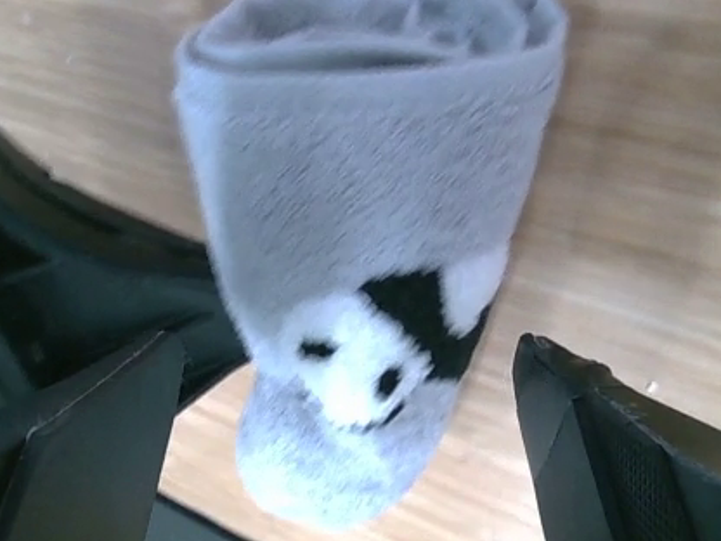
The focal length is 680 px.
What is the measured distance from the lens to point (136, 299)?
0.167m

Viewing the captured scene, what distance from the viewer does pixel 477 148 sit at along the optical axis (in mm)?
130

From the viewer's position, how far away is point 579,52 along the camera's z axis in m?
0.152

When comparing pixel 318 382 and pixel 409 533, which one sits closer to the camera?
pixel 318 382

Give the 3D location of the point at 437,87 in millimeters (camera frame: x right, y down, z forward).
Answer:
(14, -33, 122)

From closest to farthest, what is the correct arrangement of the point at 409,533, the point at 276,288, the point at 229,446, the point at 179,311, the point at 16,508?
the point at 16,508 < the point at 276,288 < the point at 179,311 < the point at 409,533 < the point at 229,446

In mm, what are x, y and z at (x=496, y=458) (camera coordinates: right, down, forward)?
(42, 59, 212)

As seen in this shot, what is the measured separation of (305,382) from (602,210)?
82mm

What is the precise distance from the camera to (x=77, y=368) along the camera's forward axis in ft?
0.552

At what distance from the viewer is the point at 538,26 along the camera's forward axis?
0.140 meters

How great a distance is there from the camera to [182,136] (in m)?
0.217

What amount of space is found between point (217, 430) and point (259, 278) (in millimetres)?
150

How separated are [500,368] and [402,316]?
0.205 ft

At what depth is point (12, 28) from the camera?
0.232 meters

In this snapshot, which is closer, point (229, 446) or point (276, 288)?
point (276, 288)

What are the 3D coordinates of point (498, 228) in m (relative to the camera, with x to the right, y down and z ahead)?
(0.029, -0.009, 0.144)

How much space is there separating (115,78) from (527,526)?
7.78 inches

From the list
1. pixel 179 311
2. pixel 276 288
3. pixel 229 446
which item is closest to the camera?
pixel 276 288

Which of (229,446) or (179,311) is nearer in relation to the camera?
(179,311)

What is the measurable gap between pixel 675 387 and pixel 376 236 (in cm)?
9.5

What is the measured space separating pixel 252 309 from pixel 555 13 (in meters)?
0.090

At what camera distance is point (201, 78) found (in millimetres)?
124

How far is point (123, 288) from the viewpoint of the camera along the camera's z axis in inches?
6.42
